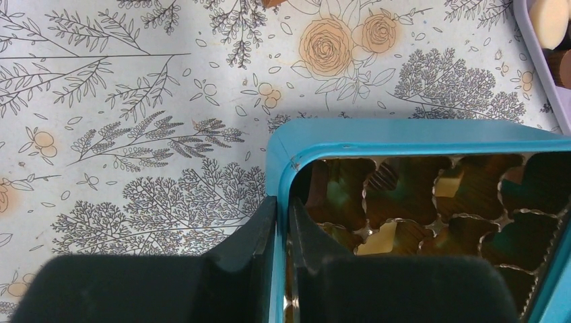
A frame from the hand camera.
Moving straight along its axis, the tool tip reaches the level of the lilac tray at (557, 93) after twelve centimetres.
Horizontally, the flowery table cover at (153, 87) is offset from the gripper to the left.
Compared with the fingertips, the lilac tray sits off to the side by twenty-three centimetres right.
